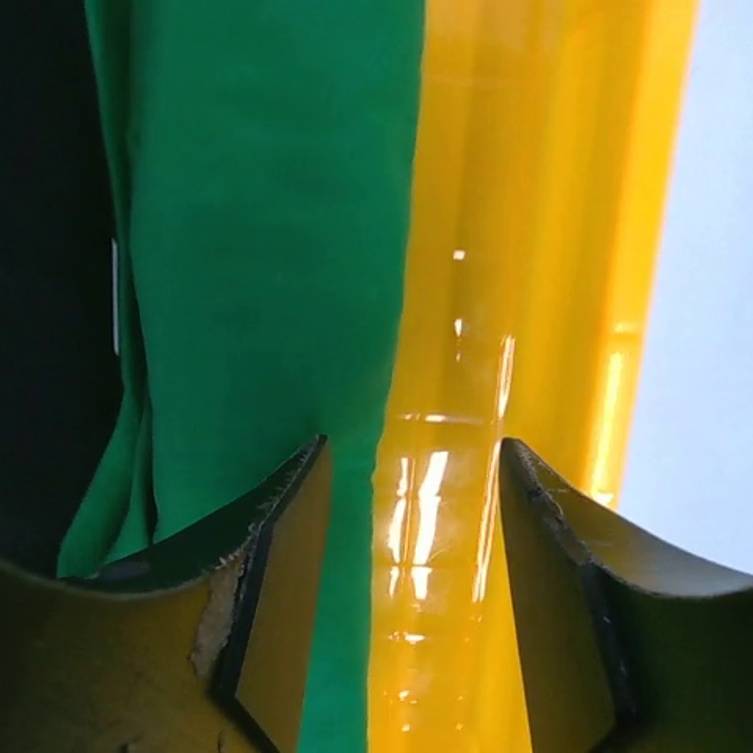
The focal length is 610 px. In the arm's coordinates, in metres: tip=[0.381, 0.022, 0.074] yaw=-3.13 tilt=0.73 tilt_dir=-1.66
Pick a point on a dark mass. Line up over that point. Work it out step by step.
Dark mass: pixel (0, 314)
Where the gripper would land: (400, 409)
Offset right in the image ~ -0.104 m
Offset up in the image ~ 0.035 m
Image right, in the arm's axes = (cos(yaw), sin(yaw)) = (cos(-3.13), sin(-3.13)) = (-1.000, -0.012)
Image up, in the arm's axes = (-sin(yaw), cos(yaw)) = (0.012, -1.000)
Move = offset right * image right + offset up * image up = -0.104 * (-1.000, -0.012) + 0.035 * (0.012, -1.000) = (0.104, -0.034) m
Target = tip + move = (0.381, 0.022) + (0.104, -0.034) = (0.485, -0.012) m
Length of the move = sqrt(0.104**2 + (-0.034)**2) = 0.109 m
Lined up to begin with (within 0.02 m)? 0.109 >= 0.02, so no
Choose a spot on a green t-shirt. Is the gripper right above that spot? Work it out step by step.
Green t-shirt: pixel (259, 236)
Where the gripper would land: (400, 409)
Offset right in the image ~ -0.034 m
Offset up in the image ~ 0.052 m
Image right, in the arm's axes = (cos(yaw), sin(yaw)) = (cos(-3.13), sin(-3.13)) = (-1.000, -0.012)
Image up, in the arm's axes = (-sin(yaw), cos(yaw)) = (0.012, -1.000)
Move = offset right * image right + offset up * image up = -0.034 * (-1.000, -0.012) + 0.052 * (0.012, -1.000) = (0.035, -0.052) m
Target = tip + move = (0.381, 0.022) + (0.035, -0.052) = (0.416, -0.030) m
Length of the move = sqrt(0.035**2 + (-0.052)**2) = 0.063 m
Lined up (within 0.02 m)? 0.063 >= 0.02, so no
